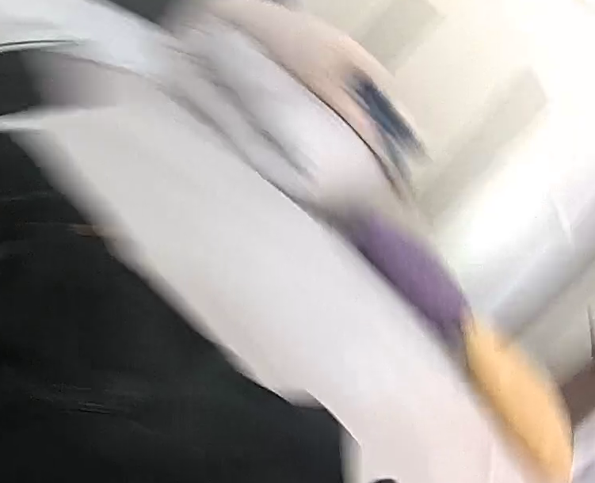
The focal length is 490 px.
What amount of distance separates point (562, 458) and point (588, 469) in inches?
95.46

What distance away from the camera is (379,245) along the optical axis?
123.1 cm

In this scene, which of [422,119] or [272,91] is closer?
[272,91]

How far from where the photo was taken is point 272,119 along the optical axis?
113.9 centimetres

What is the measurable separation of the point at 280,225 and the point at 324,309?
245 millimetres

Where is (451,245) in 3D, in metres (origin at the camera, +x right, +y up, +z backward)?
(0.915, 0.011, -2.834)

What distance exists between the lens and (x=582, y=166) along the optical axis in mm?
3160

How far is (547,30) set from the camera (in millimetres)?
2591

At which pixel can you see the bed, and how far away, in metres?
(220, 242), 0.612 metres

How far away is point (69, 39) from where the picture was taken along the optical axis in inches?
41.77

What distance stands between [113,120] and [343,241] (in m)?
0.652

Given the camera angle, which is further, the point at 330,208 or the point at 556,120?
the point at 556,120

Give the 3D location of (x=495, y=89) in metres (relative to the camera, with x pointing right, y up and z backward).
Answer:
(1.218, 0.953, -2.719)

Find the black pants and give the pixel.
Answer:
[117, 448]

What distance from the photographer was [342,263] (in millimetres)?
1022

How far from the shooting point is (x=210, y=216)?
2.195 feet

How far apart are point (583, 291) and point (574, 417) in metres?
0.909

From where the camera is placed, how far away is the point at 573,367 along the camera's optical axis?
9.271 feet
